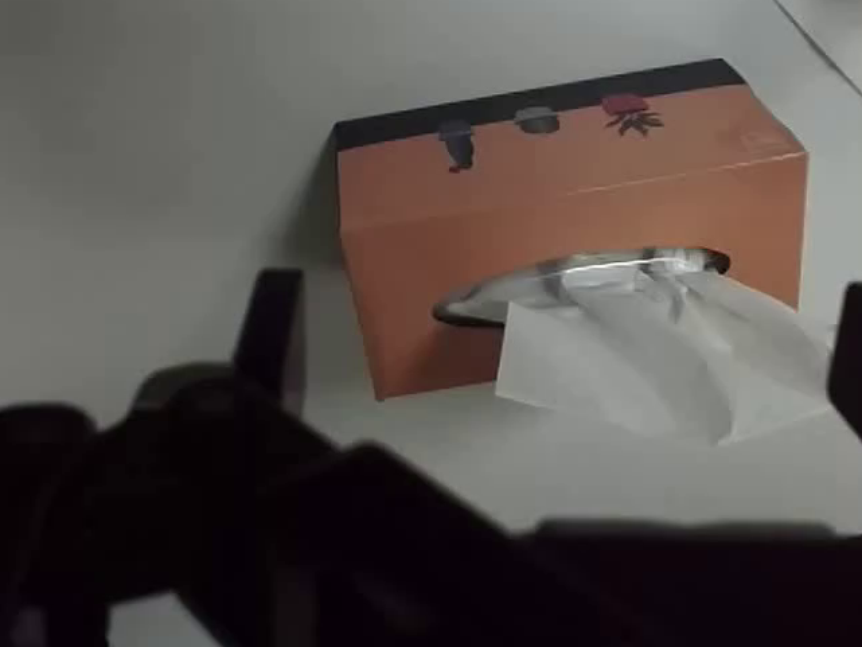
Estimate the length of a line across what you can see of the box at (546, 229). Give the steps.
True size: about 23.3 cm
Opposite edges: (344, 263), (806, 186)
Size in the image = sqrt((806 - 344)^2 + (263 - 186)^2) = 468 px
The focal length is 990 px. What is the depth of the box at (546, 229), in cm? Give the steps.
Depth = focal length * true size / size in the image = 990 * 23.3 / 468 = 49.3 cm
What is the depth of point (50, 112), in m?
0.575
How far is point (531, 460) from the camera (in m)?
0.754
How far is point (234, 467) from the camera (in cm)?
10.4
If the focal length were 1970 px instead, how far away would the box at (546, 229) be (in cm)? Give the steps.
Depth = focal length * true size / size in the image = 1970 * 23.3 / 468 = 98.1 cm
